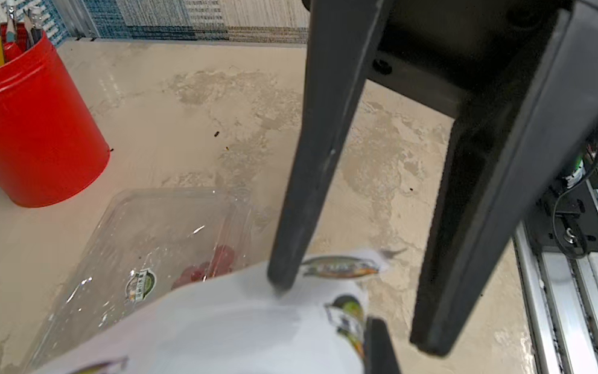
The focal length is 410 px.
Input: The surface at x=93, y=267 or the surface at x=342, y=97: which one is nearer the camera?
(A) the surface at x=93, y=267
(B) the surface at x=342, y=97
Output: B
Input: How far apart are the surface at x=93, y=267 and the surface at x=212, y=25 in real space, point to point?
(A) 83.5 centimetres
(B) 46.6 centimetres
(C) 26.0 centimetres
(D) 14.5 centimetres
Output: B
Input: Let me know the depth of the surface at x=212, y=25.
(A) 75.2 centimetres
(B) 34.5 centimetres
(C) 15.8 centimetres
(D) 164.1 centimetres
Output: A
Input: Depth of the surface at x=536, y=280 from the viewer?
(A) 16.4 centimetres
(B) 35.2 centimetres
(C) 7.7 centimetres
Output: B
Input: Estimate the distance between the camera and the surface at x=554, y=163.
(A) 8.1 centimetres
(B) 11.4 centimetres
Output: A
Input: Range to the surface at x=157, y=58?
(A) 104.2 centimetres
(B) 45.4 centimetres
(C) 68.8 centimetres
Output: C
